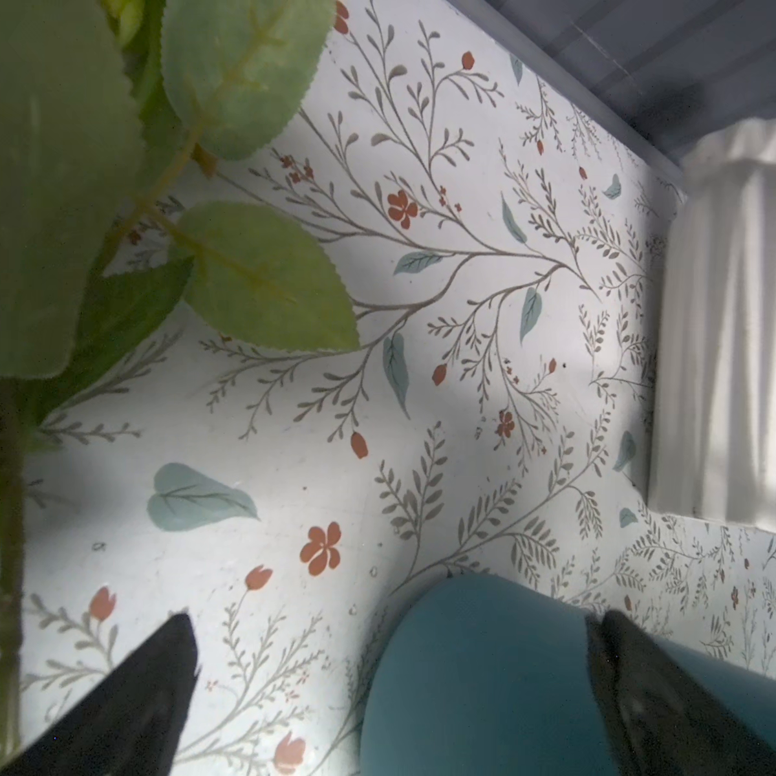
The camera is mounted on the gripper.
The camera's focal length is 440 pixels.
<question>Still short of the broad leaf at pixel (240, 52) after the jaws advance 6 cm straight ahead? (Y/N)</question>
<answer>Y.</answer>
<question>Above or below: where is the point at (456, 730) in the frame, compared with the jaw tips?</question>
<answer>Below.</answer>
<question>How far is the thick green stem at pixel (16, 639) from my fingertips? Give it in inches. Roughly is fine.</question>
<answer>3 in.</answer>
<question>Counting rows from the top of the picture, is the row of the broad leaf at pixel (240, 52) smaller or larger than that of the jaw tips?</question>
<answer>Smaller.</answer>
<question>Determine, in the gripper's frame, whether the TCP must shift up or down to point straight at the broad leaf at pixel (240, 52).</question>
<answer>Up.</answer>
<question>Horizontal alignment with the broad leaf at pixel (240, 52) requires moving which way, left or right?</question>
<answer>Left.</answer>
